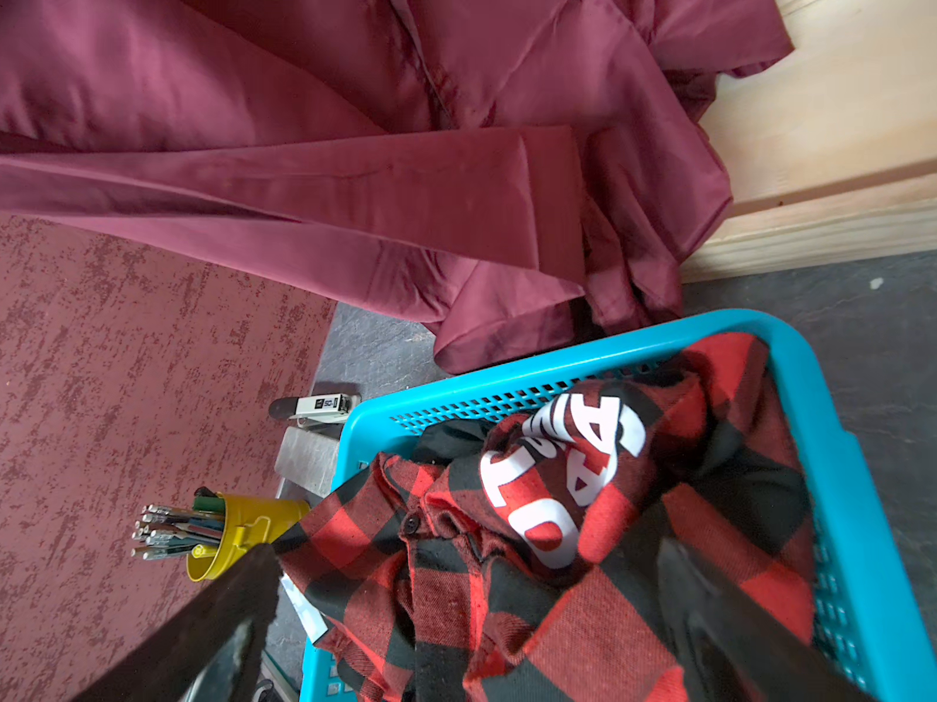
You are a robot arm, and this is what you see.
Input: Would the gripper still be short of the red-and-black plaid shirt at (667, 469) after advancing 3 cm in the direction it points? Format: JSON
Output: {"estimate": true}
Input: 4 cm forward along the gripper axis — would that still leave it short of the teal basket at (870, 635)? Format: JSON
Output: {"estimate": false}
Input: Compute the lateral displacement of the red-and-black plaid shirt from the center of the fingertips. Give it in centimeters. Format: JSON Use signs: + is right.
Output: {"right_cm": 9.5}
Input: distance left right from fingers to the teal basket (centimeters)? Format: JSON Use signs: + is right.
Output: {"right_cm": 14.2}
